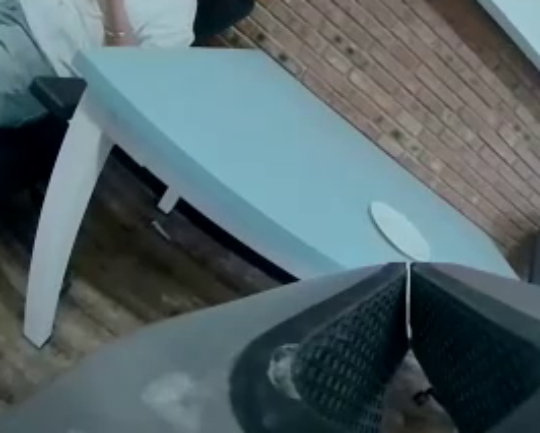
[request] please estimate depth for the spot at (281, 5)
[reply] 0.921 meters.
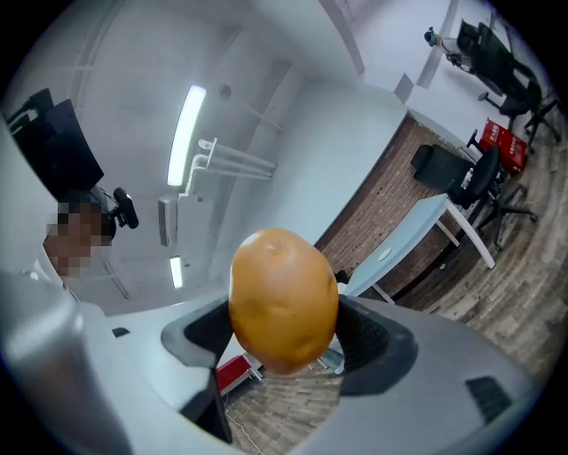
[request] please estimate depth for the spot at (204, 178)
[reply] 1.970 meters.
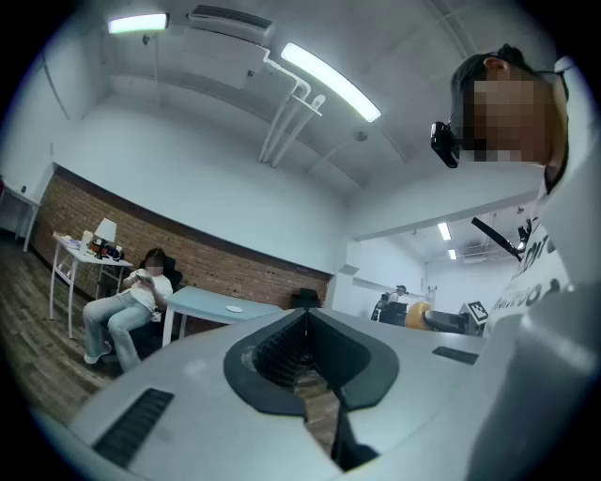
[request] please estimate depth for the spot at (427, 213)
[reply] 1.479 meters.
